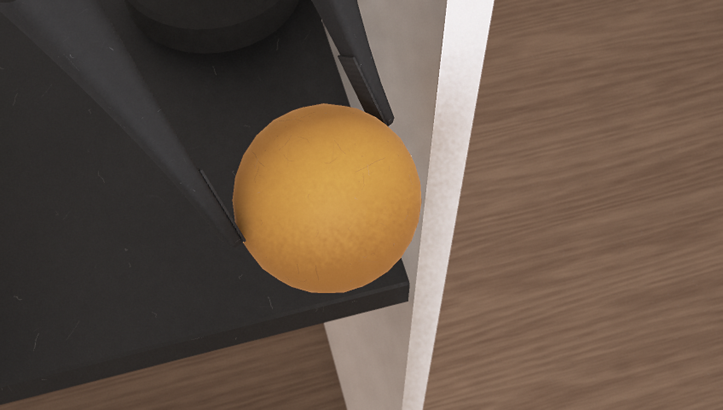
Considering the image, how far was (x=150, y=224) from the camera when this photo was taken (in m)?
0.600

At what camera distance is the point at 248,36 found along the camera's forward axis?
0.669 m

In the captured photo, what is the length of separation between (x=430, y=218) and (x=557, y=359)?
1.122m

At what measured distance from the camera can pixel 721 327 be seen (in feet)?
5.126

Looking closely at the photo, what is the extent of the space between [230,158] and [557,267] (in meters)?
1.109

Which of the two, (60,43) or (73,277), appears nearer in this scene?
(60,43)

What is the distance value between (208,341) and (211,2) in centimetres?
25.9

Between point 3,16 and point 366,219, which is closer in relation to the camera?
point 366,219

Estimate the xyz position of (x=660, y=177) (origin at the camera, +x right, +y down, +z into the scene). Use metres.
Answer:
(0.593, -0.055, 1.729)

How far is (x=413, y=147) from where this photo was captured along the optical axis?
0.466m

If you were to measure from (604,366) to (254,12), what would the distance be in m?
1.093

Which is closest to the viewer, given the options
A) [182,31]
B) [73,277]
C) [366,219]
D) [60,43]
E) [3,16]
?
[60,43]

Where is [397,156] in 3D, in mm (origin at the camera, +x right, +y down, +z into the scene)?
(14, -19, 337)

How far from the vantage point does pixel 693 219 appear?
66.07 inches

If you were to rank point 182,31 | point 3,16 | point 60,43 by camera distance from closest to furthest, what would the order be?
point 60,43 → point 182,31 → point 3,16

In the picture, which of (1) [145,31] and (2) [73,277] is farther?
(1) [145,31]

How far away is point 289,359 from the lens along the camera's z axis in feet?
5.035

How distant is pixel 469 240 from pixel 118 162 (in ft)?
3.618

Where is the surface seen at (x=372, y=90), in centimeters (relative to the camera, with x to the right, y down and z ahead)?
(0.4, -4.7, 35.8)

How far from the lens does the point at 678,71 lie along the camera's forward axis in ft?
6.133

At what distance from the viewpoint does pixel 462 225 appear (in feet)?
5.490

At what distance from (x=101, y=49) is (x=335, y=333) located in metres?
1.091

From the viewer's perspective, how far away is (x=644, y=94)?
6.027 feet
